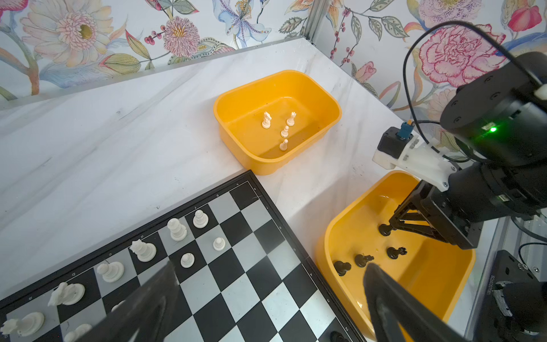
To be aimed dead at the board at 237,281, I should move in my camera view down.
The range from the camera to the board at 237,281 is 24.7 centimetres.
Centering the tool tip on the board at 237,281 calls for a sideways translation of 4.1 centimetres left.
